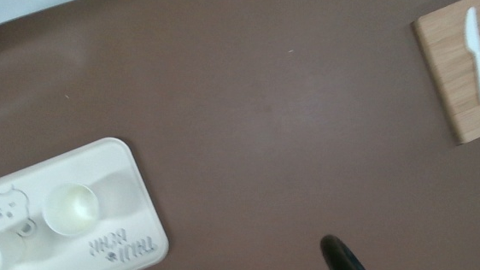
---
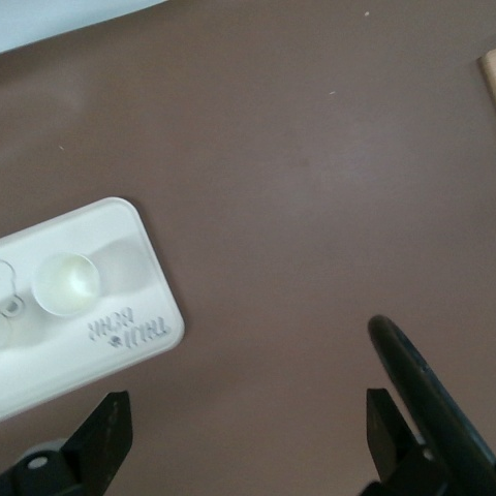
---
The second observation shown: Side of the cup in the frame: left.
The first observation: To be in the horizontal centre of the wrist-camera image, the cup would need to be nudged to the right.
